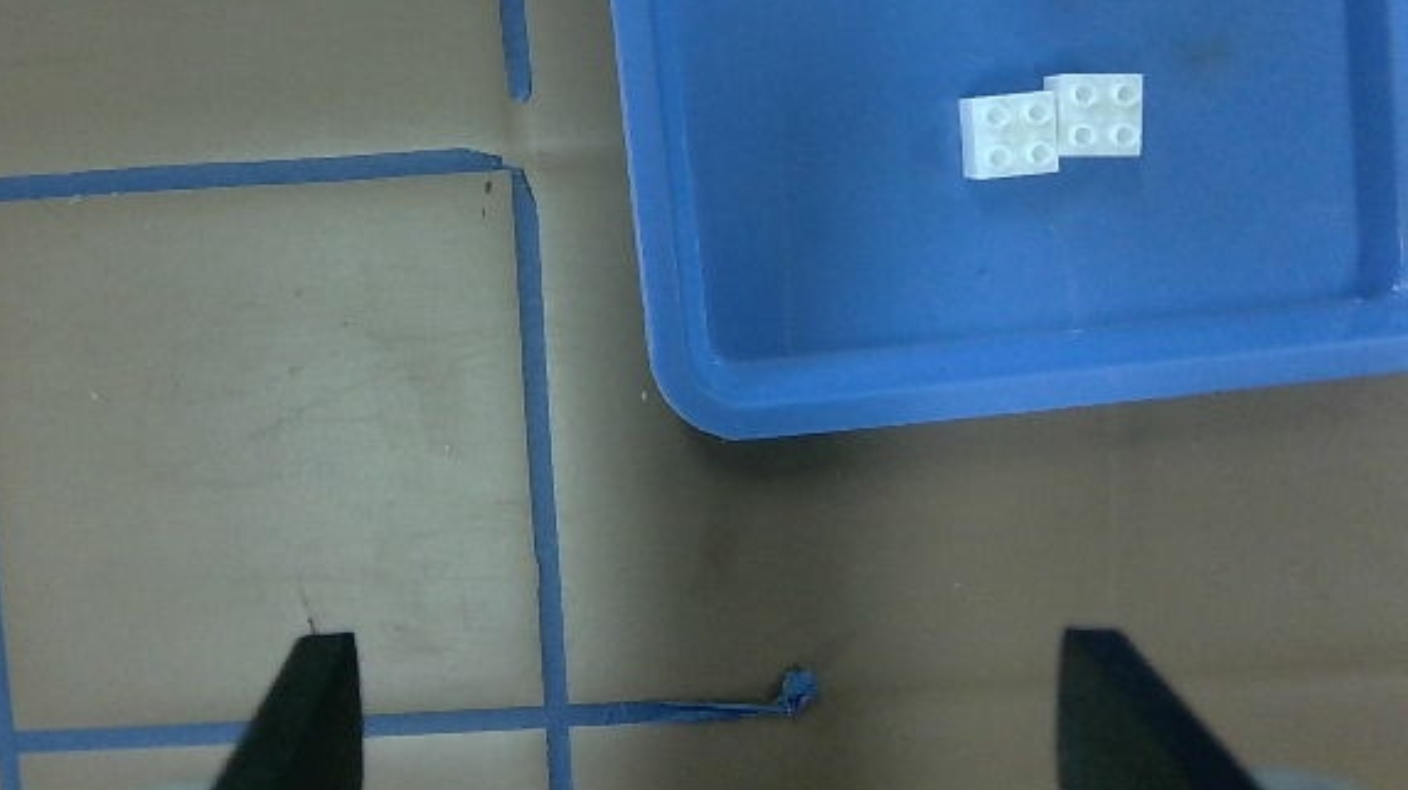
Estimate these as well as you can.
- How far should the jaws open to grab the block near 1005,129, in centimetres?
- 3.5 centimetres
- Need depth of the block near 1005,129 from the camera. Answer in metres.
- 0.446 metres
